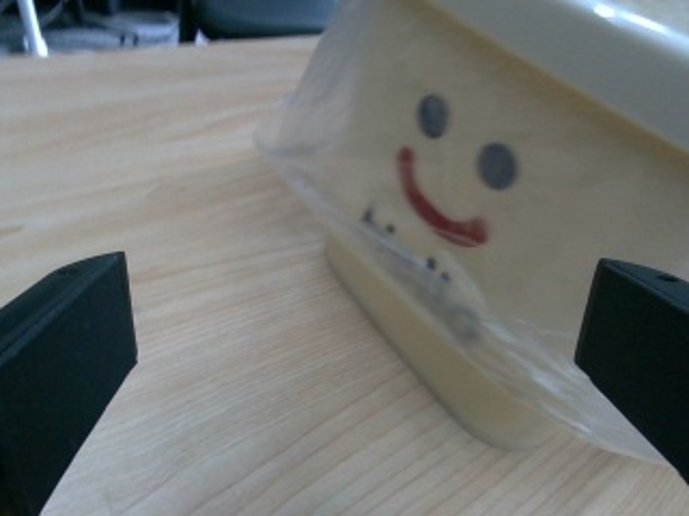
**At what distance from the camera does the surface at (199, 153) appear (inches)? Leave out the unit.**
11.5

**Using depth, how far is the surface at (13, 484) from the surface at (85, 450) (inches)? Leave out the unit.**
4.6

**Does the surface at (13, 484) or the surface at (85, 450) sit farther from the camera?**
surface at (85, 450)

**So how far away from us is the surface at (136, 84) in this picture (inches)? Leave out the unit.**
13.3

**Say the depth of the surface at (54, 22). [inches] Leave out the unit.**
65.3

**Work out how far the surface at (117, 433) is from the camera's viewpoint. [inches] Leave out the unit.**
6.4

